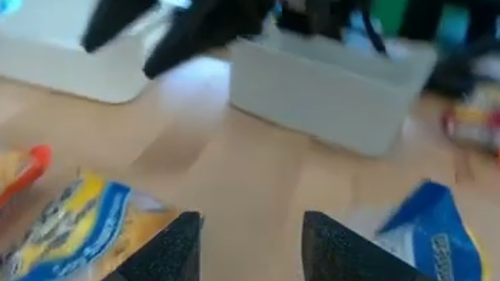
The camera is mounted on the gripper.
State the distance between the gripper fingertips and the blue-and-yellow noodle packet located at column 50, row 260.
Around 20.5 cm.

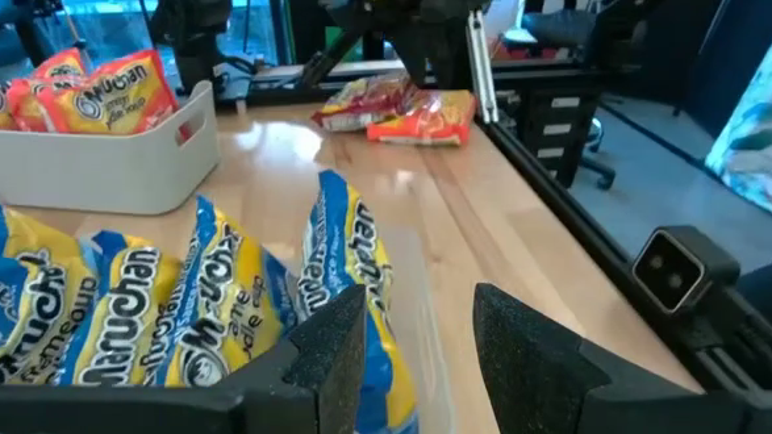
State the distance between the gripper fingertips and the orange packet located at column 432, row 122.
Around 39.5 cm.

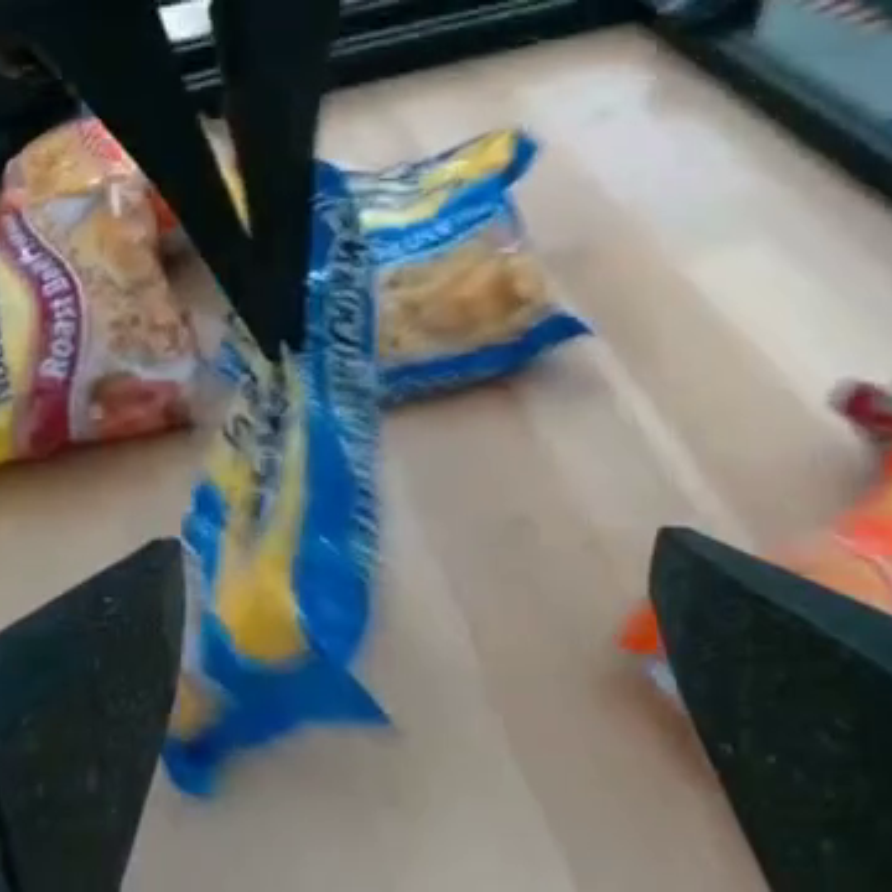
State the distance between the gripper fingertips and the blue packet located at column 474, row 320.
Around 19.2 cm.

